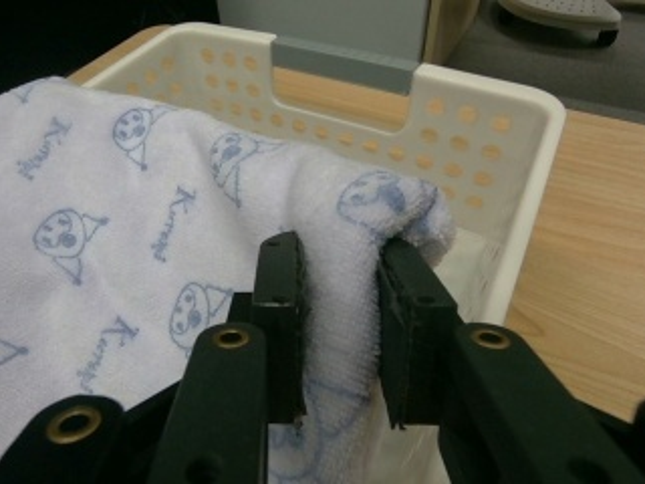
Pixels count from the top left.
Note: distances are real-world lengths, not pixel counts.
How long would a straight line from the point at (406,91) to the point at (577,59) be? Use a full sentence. The straight-line distance between the point at (406,91) and the point at (577,59) is 154.3 cm.
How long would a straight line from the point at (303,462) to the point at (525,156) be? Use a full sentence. The straight-line distance between the point at (303,462) and the point at (525,156) is 16.2 cm.
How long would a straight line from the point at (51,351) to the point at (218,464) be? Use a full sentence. The straight-line distance between the point at (51,351) and the point at (218,464) is 10.1 cm.
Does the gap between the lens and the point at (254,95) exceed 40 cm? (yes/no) No.
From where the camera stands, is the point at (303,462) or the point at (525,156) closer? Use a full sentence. Of the point at (303,462) and the point at (525,156), the camera is closer to the point at (303,462).
